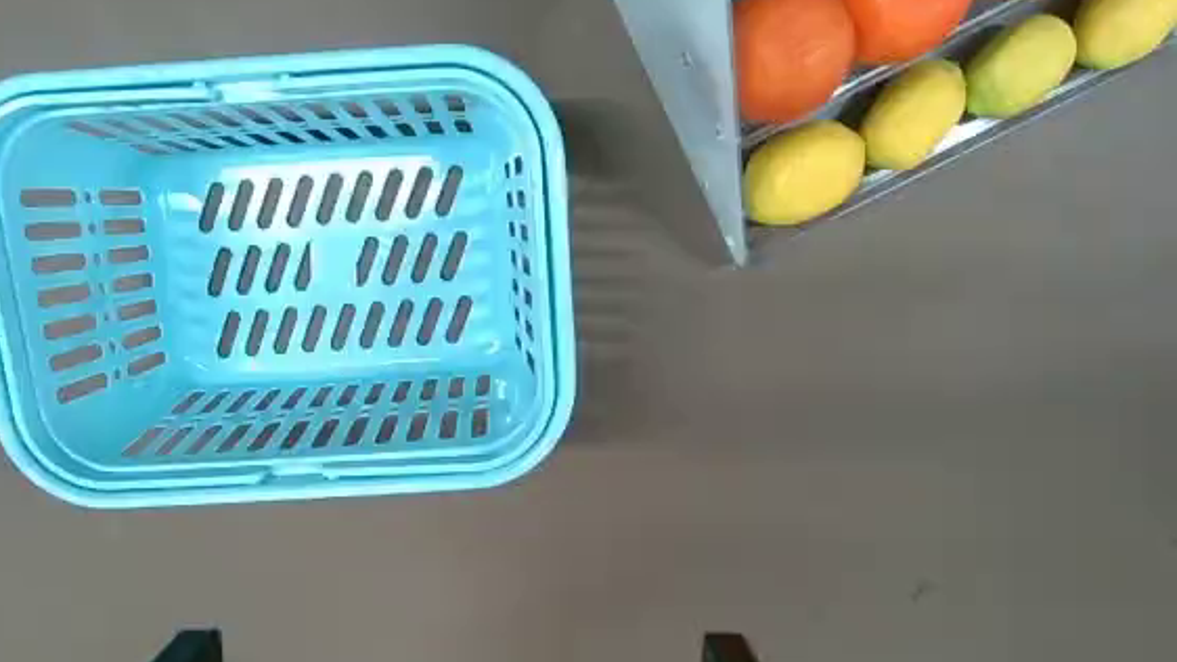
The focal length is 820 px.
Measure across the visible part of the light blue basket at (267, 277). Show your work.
Physical size ≈ 23.0 cm
Edges: (248, 59), (273, 496)
Size in pixels = √((273 - 248)² + (496 - 59)²) = 438 px
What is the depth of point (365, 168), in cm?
58.7
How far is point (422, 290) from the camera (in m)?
0.605
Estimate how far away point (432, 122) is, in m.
0.513
